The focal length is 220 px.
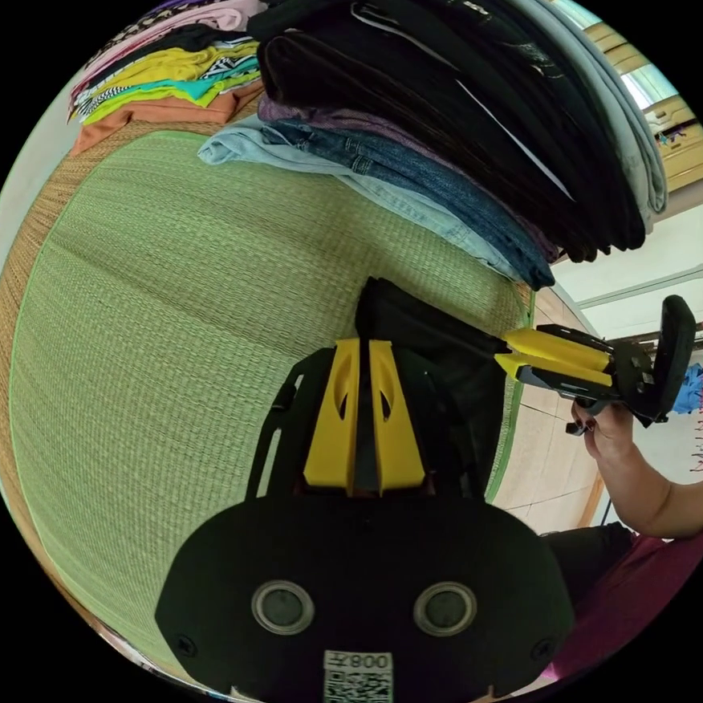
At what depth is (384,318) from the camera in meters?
0.35

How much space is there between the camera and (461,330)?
14.68 inches

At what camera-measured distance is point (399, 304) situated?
0.35m

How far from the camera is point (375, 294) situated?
0.35 m

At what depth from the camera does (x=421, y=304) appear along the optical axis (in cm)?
36.3

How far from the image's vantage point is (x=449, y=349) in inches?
14.46

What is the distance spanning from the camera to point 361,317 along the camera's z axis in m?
0.34
